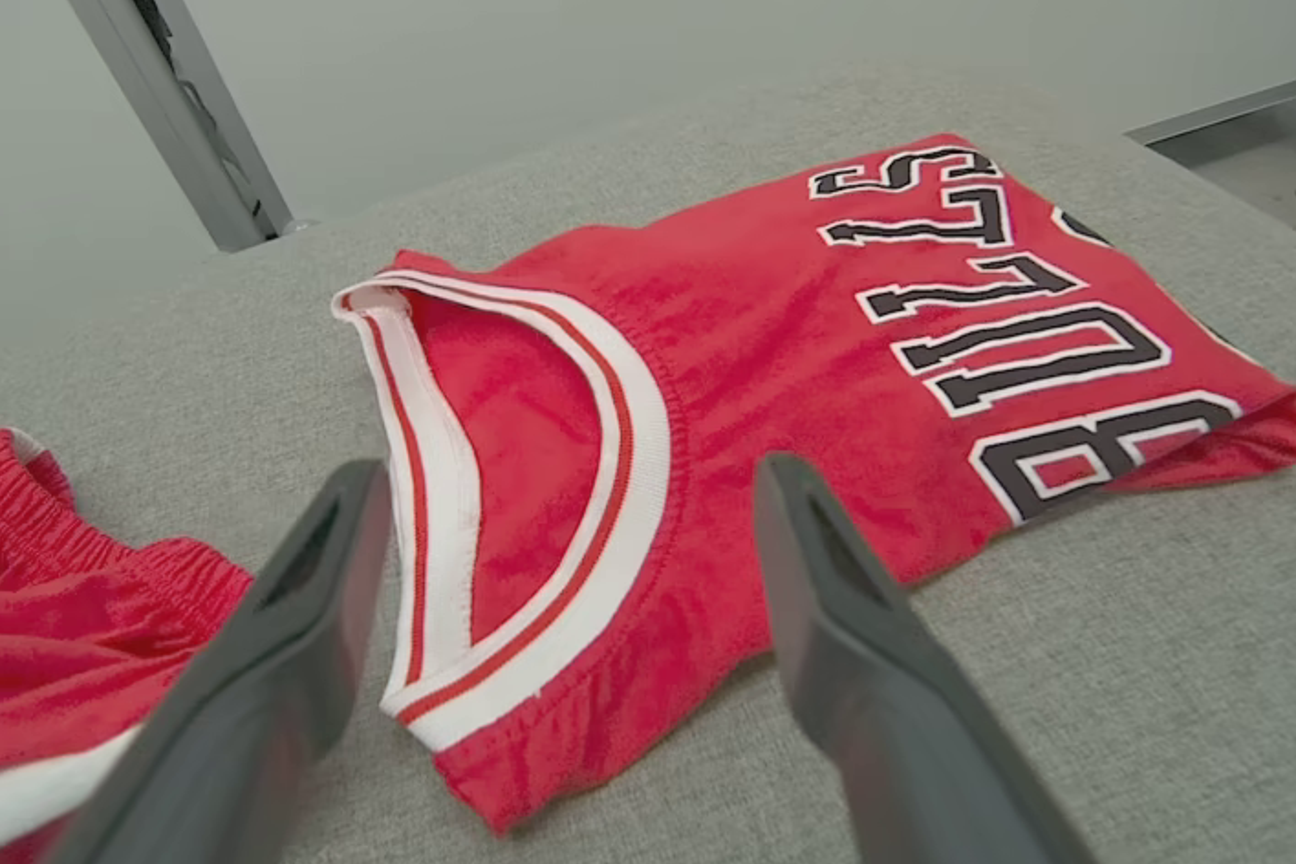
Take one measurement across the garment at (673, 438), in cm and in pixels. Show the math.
Physical size ≈ 21.5 cm
Edge pixels: (402, 565), (1102, 238)
Apparent size = sqrt((1102 - 402)^2 + (565 - 238)^2) = 773 px
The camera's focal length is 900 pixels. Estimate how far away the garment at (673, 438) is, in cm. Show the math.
Depth = focal length * physical size / apparent size = 900 * 21.5 / 773 = 25.0 cm
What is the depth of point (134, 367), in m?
0.366
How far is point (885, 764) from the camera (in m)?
0.070
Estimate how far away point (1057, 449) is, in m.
0.207
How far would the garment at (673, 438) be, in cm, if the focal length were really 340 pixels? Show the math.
Depth = focal length * physical size / apparent size = 340 * 21.5 / 773 = 9.5 cm
